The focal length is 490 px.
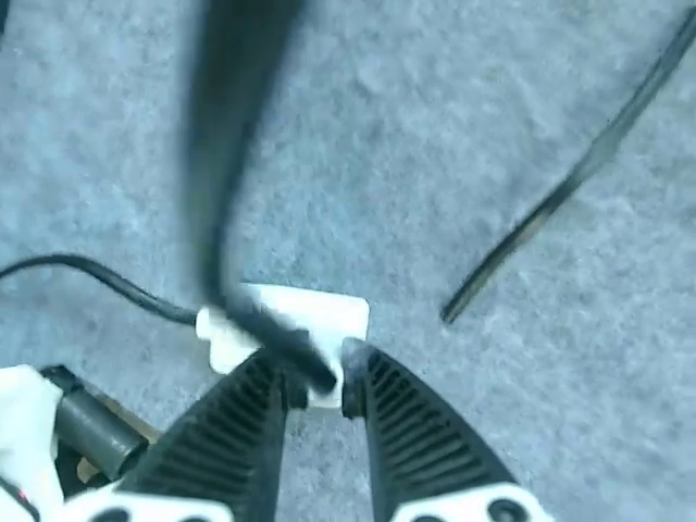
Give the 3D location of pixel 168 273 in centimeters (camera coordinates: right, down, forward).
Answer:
(-6.5, 0.4, 16.5)

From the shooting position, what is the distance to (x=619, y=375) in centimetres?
14.6

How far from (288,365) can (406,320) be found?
0.164 feet

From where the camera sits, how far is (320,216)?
0.513ft

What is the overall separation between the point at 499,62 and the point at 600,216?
54 millimetres

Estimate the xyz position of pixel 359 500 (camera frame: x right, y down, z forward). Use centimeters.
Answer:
(-0.1, 7.8, 16.1)

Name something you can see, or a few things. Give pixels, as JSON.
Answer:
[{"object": "black cord", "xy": [226, 164]}]

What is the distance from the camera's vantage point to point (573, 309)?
5.79 inches

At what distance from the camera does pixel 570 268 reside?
147 mm

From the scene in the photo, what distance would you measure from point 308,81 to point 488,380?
10.9cm

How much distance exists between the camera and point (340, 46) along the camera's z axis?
153 mm

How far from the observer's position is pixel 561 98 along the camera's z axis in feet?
0.473

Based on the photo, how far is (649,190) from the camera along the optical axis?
142 mm

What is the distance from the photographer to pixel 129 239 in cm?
16.6

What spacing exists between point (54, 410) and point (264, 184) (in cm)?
9.9
